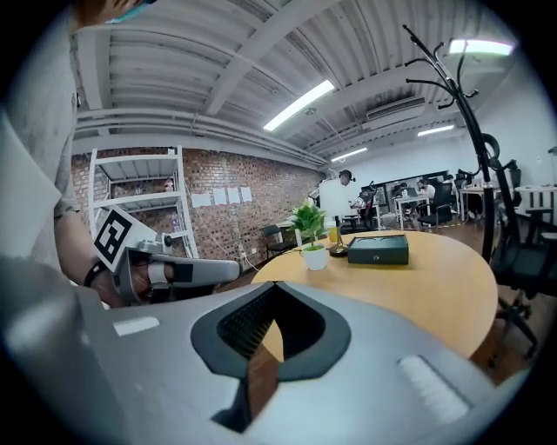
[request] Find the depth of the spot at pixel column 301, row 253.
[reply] About 2.7 feet.
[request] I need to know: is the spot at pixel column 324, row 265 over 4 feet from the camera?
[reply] No
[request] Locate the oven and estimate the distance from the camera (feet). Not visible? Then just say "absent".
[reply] absent
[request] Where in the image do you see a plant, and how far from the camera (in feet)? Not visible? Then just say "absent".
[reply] column 309, row 222, 1.8 feet
